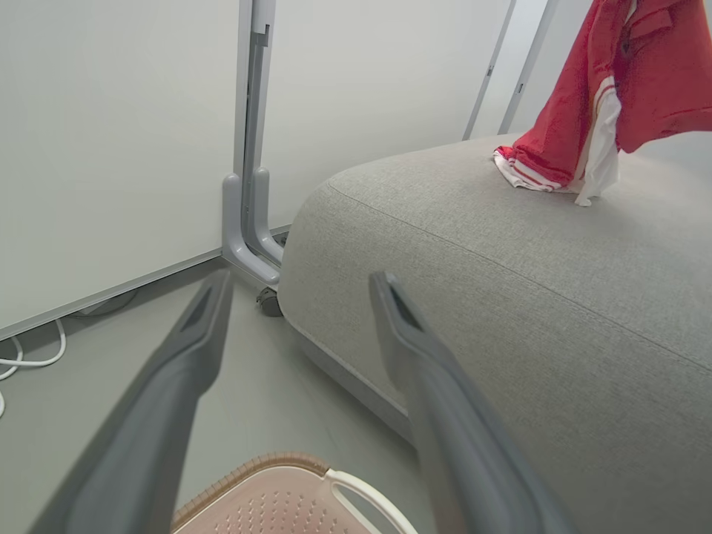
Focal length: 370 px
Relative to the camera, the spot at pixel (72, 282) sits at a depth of 52.5 cm.
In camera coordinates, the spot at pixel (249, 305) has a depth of 75.1 cm.
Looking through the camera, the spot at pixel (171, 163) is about 57.5 cm away.
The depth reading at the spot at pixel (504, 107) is 138.8 cm.
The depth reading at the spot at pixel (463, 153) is 62.2 cm.
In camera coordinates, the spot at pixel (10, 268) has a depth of 44.3 cm.
